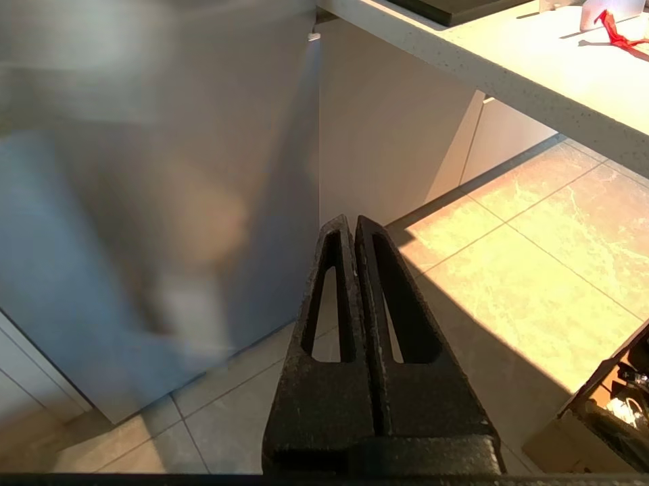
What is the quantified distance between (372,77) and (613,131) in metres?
0.565

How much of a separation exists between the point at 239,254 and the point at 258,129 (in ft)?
0.919

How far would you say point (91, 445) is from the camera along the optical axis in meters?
1.032

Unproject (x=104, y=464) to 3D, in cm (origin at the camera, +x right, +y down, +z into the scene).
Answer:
(-50.8, 51.1, 98.8)

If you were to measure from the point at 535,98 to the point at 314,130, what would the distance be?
42.6cm

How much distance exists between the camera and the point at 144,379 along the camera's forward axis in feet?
3.252

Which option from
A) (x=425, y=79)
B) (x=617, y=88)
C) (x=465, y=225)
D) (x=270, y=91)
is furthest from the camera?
(x=465, y=225)

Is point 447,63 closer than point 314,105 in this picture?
Yes

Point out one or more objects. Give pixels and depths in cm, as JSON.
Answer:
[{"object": "floor tiles", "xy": [530, 269], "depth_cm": 137.5}]

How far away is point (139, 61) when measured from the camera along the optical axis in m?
0.572

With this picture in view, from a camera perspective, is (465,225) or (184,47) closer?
(184,47)

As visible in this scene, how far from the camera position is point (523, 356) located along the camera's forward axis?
118.4 cm

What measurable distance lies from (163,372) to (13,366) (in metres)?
0.301

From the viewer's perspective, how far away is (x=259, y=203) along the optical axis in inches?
34.00

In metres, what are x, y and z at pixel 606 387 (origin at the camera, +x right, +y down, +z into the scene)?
(0.695, 0.359, 1.091)

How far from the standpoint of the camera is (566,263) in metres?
1.387

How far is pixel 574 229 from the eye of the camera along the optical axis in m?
1.479

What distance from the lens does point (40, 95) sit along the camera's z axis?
0.529 meters
